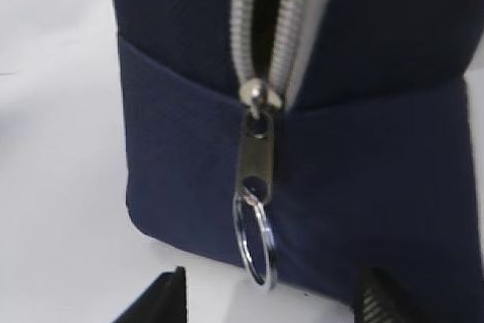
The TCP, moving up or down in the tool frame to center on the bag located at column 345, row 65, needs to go 5.5 cm up.
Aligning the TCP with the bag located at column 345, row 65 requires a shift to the right.
